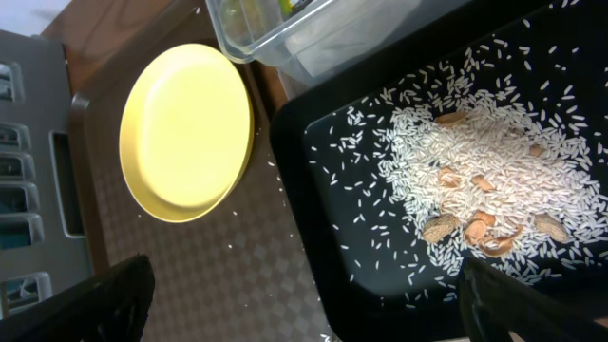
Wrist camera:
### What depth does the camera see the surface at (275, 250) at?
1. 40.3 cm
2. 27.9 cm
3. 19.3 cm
2

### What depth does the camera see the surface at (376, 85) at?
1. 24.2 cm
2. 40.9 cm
1

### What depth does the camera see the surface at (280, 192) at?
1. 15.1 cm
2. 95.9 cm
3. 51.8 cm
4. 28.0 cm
4

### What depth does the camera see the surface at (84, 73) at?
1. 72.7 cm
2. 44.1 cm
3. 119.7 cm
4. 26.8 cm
2

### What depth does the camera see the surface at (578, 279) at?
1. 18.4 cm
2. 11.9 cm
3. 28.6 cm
1

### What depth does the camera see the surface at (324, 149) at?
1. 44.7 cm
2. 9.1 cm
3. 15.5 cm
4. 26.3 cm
4

